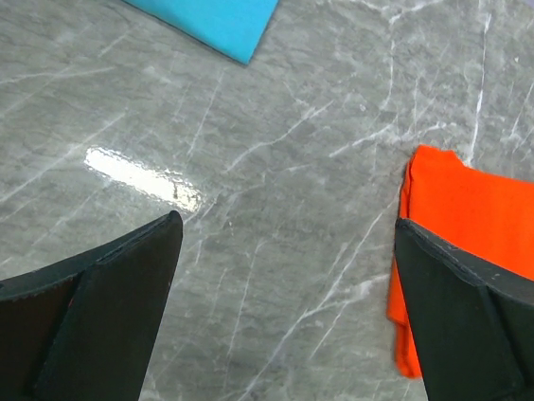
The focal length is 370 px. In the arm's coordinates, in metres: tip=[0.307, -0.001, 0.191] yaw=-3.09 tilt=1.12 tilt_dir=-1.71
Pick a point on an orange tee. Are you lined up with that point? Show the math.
Orange tee: at (507, 221)
Where the gripper would land if lowered straight down: (216, 241)
Offset right in the picture ≈ 0.301 m
Offset up in the picture ≈ 0.029 m
Picture right, in the arm's axes = (cos(yaw), sin(yaw)) = (cos(-3.09), sin(-3.09)) = (-0.999, -0.052)
Picture up, in the arm's axes = (-sin(yaw), cos(yaw)) = (0.052, -0.999)
Move = offset right × picture right + offset up × picture up = 0.301 × (-0.999, -0.052) + 0.029 × (0.052, -0.999) = (-0.299, -0.045) m
Target = tip + move = (0.307, -0.001) + (-0.299, -0.045) = (0.008, -0.046) m
Length of the move = √((-0.299)² + (-0.045)²) = 0.302 m
Lined up (within 0.02 m)? 0.302 ≥ 0.02, so no
